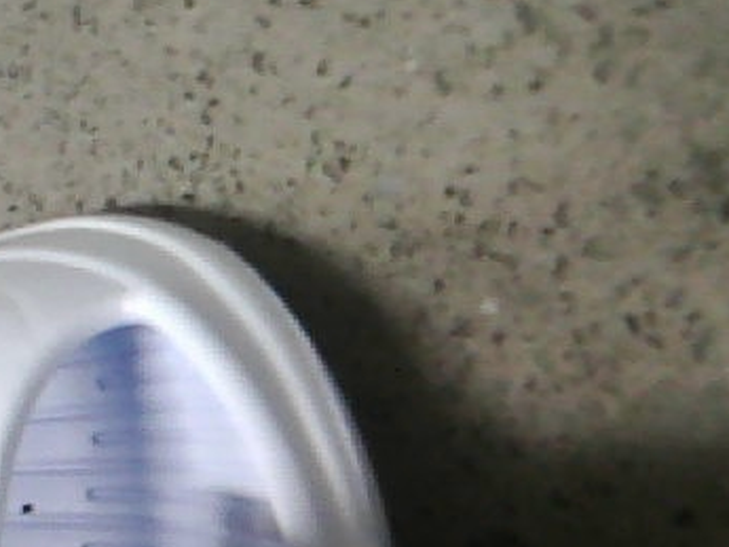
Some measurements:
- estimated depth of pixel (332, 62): 149 millimeters
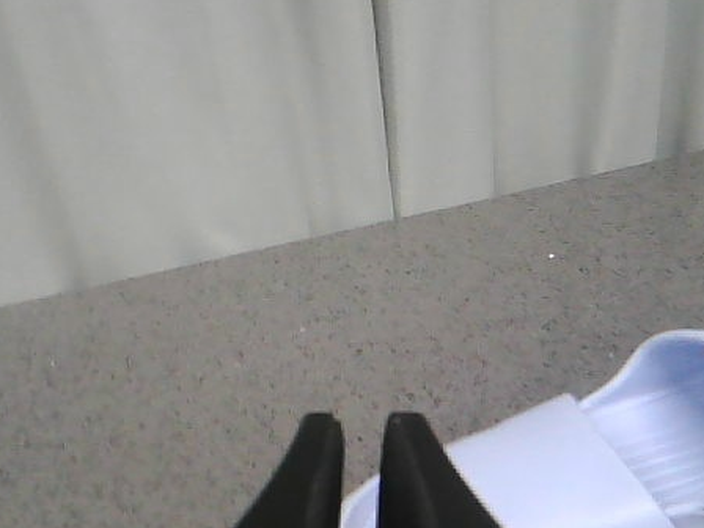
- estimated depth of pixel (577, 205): 643 millimeters
